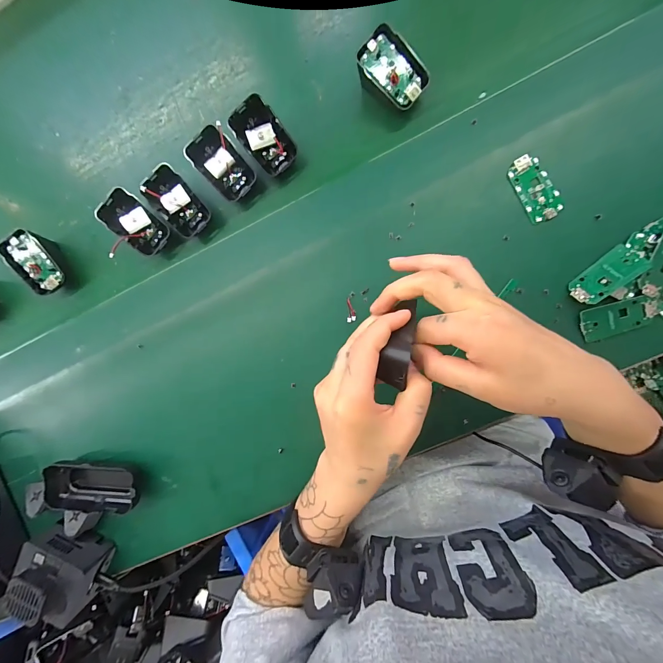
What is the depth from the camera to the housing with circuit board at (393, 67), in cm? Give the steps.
Edge pixels: (361, 46), (420, 95)
True size across the view ≈ 7.7 cm
Apparent size = √((420 - 361)² + (95 - 46)²) = 77 px
Focal length ≈ 310 px
Distance = focal length × true size / apparent size = 310 × 7.7 / 77 = 31.0 cm
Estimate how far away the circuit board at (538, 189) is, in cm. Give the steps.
Edge pixels: (517, 158), (552, 219)
True size across the view ≈ 6.8 cm
Apparent size = √((552 - 517)² + (219 - 158)²) = 70 px
Distance = focal length × true size / apparent size = 310 × 6.8 / 70 = 30.1 cm
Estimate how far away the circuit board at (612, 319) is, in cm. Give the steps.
Edge pixels: (579, 325), (652, 307)
True size across the view ≈ 7.1 cm
Apparent size = √((652 - 579)² + (325 - 307)²) = 75 px
Distance = focal length × true size / apparent size = 310 × 7.1 / 75 = 29.3 cm
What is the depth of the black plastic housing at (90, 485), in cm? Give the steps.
Edge pixels: (43, 485), (137, 491)
True size across the view ≈ 10.8 cm
Apparent size = √((137 - 43)² + (491 - 485)²) = 94 px
Distance = focal length × true size / apparent size = 310 × 10.8 / 94 = 35.6 cm
